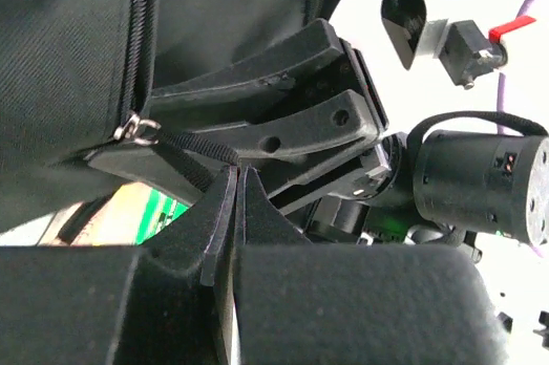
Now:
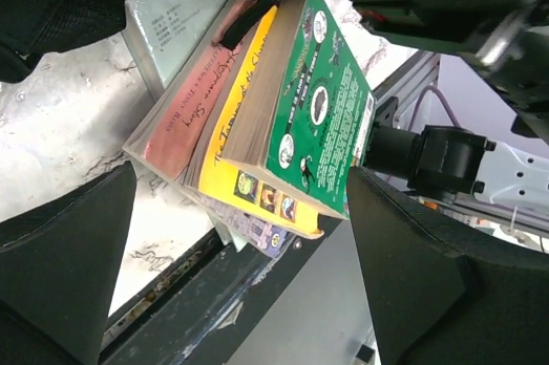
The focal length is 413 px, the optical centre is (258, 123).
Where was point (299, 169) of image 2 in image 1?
hidden
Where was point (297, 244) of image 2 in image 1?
hidden
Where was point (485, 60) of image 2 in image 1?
moved
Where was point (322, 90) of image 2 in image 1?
hidden
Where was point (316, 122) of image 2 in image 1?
hidden
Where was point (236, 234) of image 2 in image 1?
hidden
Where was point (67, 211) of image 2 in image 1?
on the gripper
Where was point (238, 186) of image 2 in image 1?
hidden
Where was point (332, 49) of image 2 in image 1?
hidden
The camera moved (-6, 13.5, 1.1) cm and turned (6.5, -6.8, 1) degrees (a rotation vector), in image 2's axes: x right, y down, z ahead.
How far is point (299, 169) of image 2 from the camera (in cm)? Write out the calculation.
In image 1: hidden, so can't triangulate
Depth: about 28.5 cm
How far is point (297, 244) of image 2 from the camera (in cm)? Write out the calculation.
In image 1: hidden, so can't triangulate
Depth: about 44.5 cm
